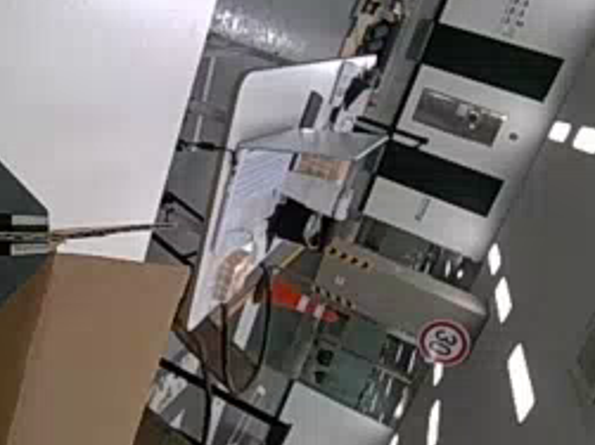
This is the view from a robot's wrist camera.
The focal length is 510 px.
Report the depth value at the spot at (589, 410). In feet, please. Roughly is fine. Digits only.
12

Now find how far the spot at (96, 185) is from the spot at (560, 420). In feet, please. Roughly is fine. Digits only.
14

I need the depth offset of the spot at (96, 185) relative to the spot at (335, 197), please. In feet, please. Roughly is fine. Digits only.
-3

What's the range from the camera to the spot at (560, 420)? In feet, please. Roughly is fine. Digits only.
13

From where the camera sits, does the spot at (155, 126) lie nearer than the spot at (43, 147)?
no

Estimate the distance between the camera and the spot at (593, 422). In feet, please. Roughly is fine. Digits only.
11

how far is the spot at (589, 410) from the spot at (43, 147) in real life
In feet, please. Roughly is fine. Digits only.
13

